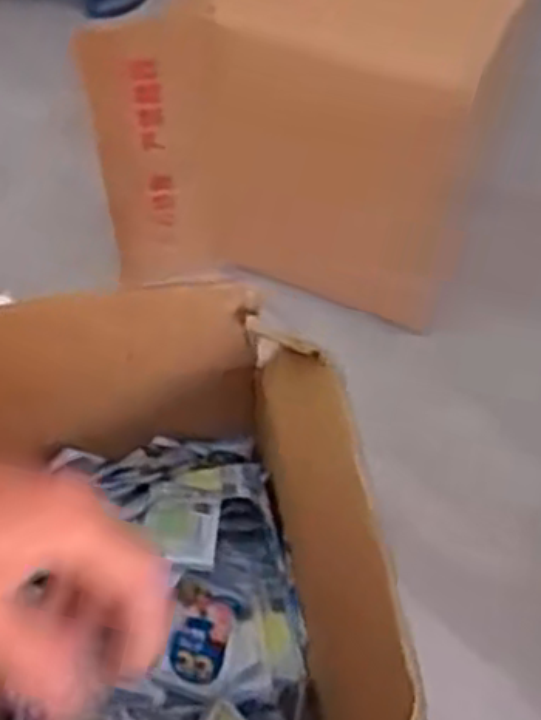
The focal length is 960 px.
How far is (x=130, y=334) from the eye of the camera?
2.377ft

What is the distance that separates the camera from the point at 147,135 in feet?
3.19

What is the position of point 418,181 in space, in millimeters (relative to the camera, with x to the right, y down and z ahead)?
(138, -170, 921)

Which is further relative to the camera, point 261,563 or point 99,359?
point 261,563

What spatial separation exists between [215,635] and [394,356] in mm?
415

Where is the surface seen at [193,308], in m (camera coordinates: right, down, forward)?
(-0.058, -0.039, 0.713)

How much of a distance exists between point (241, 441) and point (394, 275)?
0.26m

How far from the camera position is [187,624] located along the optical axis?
82.0 centimetres

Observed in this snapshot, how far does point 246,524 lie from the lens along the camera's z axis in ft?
3.00

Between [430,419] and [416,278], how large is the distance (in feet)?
0.52

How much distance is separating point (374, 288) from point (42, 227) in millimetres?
495

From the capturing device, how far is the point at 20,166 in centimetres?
130.9

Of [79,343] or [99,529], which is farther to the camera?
[79,343]

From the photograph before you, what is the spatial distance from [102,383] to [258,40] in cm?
34.0

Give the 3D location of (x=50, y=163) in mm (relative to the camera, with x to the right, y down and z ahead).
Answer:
(-305, -273, 1301)

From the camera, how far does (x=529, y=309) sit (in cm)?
116.5

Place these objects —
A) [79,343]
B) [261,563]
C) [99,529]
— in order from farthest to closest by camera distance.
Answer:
[261,563] > [79,343] > [99,529]

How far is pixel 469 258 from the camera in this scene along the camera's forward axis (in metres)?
1.19

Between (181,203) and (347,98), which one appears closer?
(347,98)

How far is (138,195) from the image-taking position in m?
1.05

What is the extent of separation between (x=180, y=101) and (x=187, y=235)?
0.631 feet

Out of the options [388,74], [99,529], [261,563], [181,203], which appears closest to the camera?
[99,529]

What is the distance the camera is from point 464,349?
1.12m
